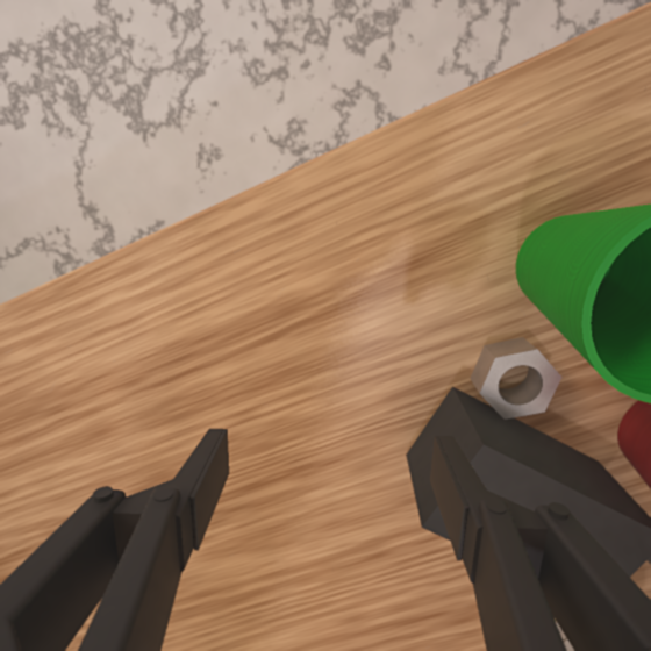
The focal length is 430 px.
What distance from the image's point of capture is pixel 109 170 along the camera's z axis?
93.1 cm

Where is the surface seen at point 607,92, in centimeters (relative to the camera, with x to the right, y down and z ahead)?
(13.8, -11.4, 21.0)

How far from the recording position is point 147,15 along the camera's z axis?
84.0cm

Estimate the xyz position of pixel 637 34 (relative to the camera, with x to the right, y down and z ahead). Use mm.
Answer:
(147, -137, 202)

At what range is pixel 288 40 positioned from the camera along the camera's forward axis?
840 mm

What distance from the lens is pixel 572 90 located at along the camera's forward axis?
0.690 ft

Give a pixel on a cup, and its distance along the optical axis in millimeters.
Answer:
(573, 278), 160 millimeters

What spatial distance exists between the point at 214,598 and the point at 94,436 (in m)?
0.154

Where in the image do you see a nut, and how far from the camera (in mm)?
(527,391), 248 mm

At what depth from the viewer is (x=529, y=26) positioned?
0.812m

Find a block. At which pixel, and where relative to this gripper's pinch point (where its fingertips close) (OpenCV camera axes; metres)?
(530, 476), offset (0.097, 0.028, 0.060)

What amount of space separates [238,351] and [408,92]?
0.796 m

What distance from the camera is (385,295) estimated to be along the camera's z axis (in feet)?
0.807

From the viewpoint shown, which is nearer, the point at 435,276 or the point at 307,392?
the point at 435,276

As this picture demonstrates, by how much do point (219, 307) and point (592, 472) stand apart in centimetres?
23.5

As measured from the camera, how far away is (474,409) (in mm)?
241

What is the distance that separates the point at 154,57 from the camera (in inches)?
33.90

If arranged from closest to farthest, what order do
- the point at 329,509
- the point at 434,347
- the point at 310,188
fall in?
the point at 310,188 < the point at 434,347 < the point at 329,509

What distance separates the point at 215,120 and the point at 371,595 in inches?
34.99

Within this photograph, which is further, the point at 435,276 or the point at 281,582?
the point at 281,582
